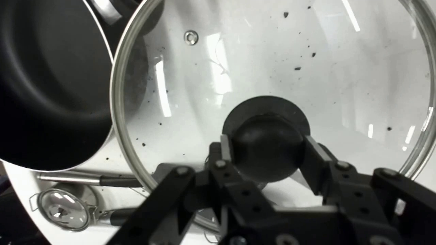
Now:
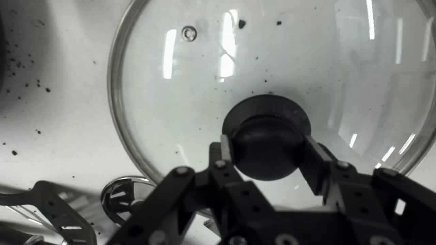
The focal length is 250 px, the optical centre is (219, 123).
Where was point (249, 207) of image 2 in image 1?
on the gripper
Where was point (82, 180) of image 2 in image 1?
[191, 156]
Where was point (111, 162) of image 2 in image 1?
[211, 137]
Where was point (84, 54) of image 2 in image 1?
[189, 62]
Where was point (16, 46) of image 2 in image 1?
[148, 68]
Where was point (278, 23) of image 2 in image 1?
[310, 9]
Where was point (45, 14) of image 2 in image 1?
[165, 43]
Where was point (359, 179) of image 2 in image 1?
on the gripper
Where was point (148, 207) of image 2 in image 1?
on the gripper
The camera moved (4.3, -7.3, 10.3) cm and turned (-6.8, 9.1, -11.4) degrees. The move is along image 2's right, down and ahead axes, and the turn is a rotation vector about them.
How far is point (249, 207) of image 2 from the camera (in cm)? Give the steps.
Match in image 1: it moves with the camera, so can't triangulate
Depth by eye ~ 8.9 cm
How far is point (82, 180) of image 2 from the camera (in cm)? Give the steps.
Match in image 1: (191, 156)
Lens distortion: small
With the camera's turn undone = (191, 156) rotated by (6.8, -9.1, 11.4) degrees = (147, 117)
Disparity in x = 147 - 82 = 65 px
Pixels from centre = 147 - 219 = -72 px
Depth = (focal length * move right - pixels from centre * move ahead) / disparity = (250 * 4.3 - (-72) * 10.3) / 65 = (1075 - (-741.6)) / 65 = 1816.6 / 65 = 27.9 cm
